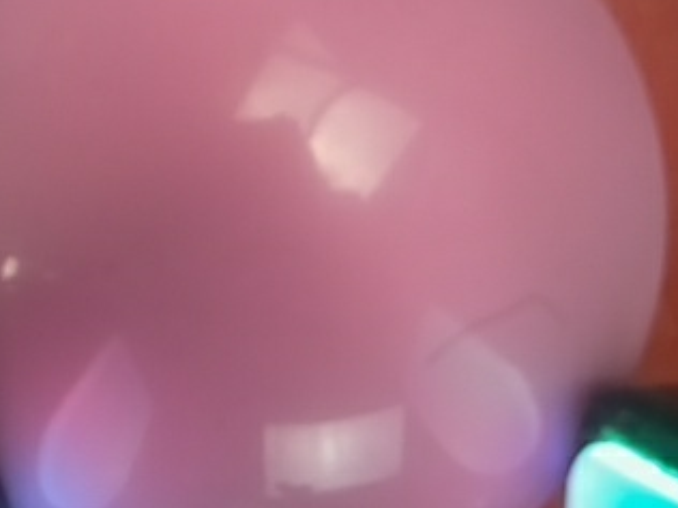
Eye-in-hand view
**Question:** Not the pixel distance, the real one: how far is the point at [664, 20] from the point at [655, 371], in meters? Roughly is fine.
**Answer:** approx 0.05 meters

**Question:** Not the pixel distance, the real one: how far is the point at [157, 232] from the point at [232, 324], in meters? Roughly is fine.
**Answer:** approx 0.01 meters

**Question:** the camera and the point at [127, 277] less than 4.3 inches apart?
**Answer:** yes

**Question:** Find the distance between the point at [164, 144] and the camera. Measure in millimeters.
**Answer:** The point at [164, 144] sits about 59 millimeters away.

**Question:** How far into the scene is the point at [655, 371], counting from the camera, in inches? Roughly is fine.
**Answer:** That's 4 inches.

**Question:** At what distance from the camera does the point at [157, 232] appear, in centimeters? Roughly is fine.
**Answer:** 6 centimeters or so.

